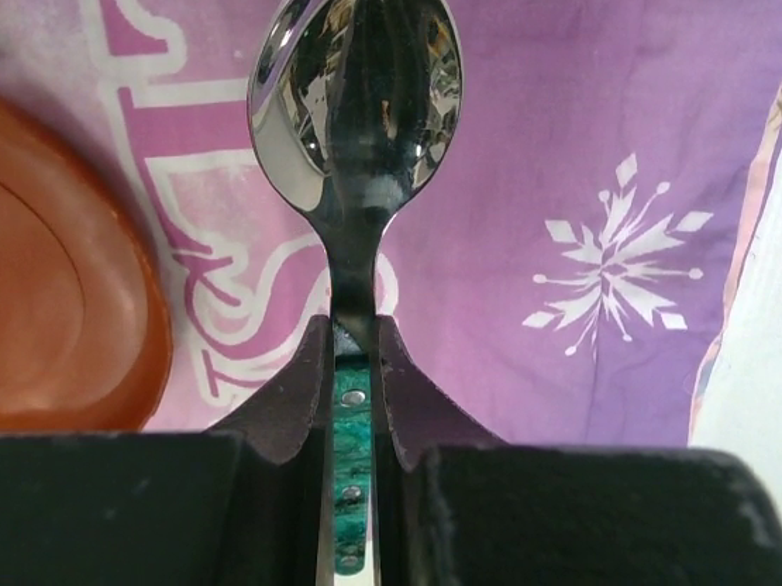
The gap from the gripper tips to the plate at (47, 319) is around eleven centimetres.
